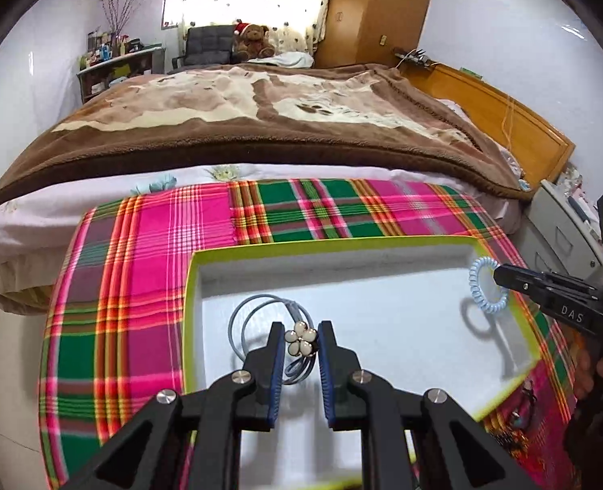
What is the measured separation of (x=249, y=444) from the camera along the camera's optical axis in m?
0.104

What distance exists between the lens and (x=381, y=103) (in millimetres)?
1045

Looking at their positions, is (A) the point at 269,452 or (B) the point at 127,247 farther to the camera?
(B) the point at 127,247

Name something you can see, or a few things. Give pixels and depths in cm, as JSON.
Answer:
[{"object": "shallow white lime-rimmed tray", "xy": [332, 246], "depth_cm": 18.3}]

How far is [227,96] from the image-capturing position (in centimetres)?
72.1

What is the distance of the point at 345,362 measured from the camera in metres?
0.081

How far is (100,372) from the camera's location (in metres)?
0.108

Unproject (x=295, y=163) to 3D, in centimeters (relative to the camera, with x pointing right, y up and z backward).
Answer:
(-0.9, 13.7, -40.4)

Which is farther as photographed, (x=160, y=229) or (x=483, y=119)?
(x=483, y=119)

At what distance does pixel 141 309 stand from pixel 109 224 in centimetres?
11.3

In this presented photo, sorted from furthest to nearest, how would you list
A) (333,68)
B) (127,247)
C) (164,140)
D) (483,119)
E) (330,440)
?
(333,68) > (483,119) > (164,140) > (127,247) > (330,440)

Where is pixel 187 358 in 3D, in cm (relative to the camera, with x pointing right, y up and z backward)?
(-6.0, -5.8, -10.9)

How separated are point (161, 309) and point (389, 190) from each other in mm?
287

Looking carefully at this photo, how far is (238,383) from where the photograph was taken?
6.7 centimetres

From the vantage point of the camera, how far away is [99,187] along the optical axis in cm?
29.2

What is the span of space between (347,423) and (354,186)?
0.888 feet

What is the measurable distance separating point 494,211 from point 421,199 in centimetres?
51.7

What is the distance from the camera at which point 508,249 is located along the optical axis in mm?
281
